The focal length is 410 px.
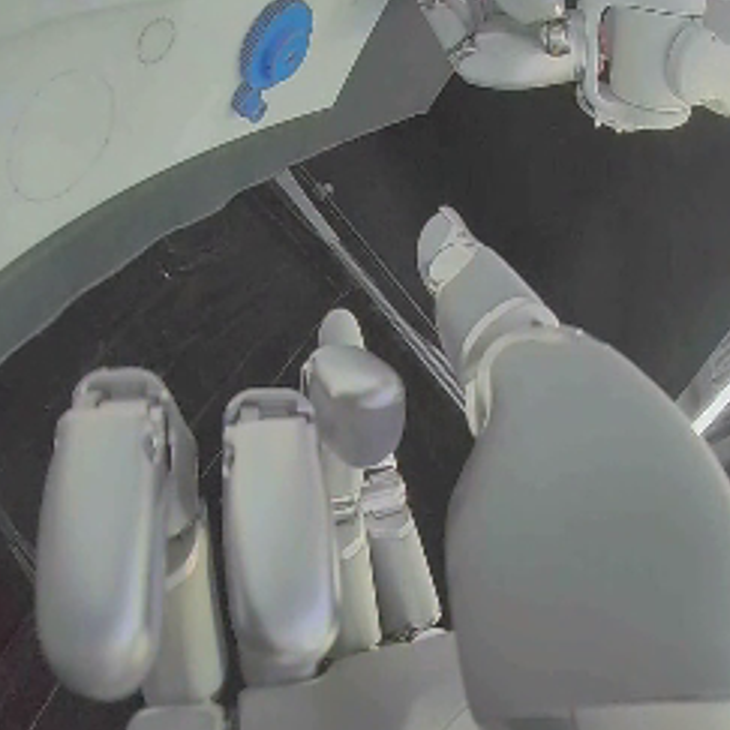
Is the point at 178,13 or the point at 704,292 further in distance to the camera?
the point at 704,292

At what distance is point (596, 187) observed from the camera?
0.991 m

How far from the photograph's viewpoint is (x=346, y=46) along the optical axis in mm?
362

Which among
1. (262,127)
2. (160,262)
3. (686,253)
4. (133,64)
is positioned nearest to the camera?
(133,64)

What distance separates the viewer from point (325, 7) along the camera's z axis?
28.8 centimetres

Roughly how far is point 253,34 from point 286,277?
0.685 meters

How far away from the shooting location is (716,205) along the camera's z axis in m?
0.896

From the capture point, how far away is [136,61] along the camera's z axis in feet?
0.601

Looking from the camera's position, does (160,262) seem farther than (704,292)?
No

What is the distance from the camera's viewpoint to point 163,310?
2.411ft

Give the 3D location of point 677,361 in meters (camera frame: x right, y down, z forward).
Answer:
(1.014, -0.022, 1.064)

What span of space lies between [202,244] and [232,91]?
0.562 meters

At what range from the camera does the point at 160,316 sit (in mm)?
730

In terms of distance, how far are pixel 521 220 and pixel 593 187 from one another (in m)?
0.229

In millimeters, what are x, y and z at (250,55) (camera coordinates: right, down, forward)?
(-83, -166, 245)

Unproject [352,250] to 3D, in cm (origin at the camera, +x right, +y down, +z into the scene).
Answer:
(-3.3, -22.6, 100.1)

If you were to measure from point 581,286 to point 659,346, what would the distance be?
0.327 m

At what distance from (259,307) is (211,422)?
0.219 m

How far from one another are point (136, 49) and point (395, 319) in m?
0.804

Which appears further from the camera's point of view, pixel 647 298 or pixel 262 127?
pixel 647 298

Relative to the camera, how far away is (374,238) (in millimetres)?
1081

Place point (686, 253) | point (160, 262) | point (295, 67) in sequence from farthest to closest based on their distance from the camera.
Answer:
point (686, 253) → point (160, 262) → point (295, 67)

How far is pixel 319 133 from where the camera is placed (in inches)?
18.39
